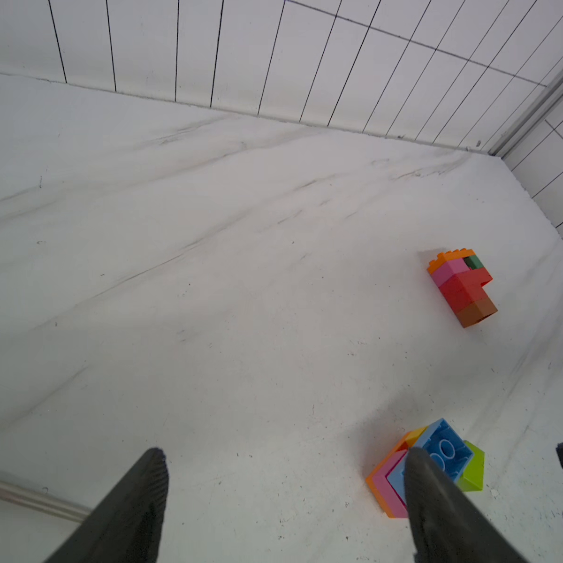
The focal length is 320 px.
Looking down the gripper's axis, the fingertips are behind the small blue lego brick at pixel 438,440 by 10.7 centimeters.
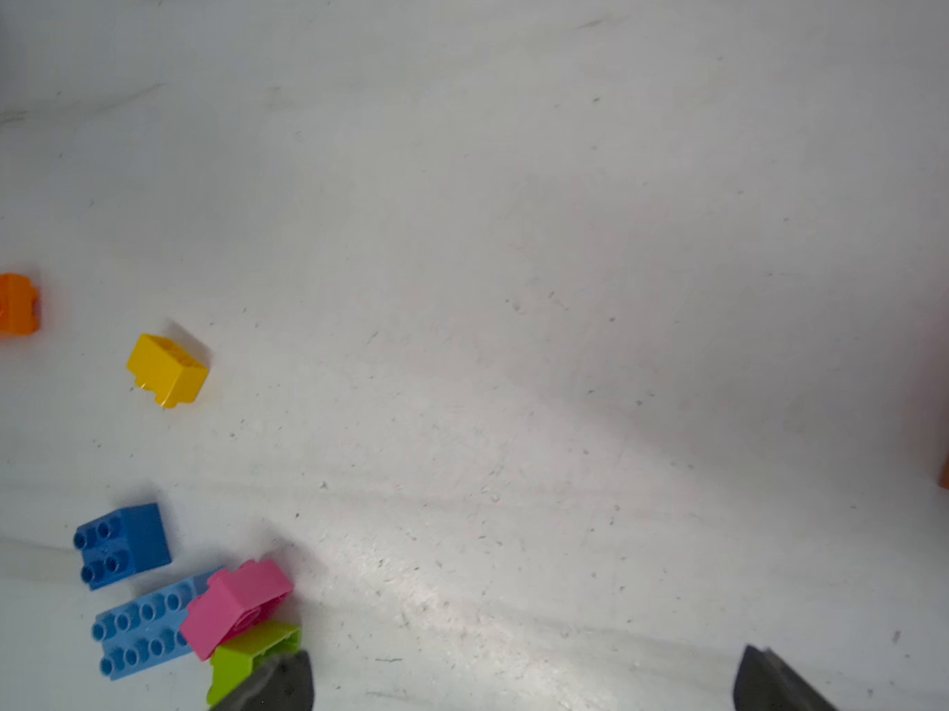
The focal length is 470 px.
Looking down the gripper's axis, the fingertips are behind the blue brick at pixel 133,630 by 9.5 centimeters.
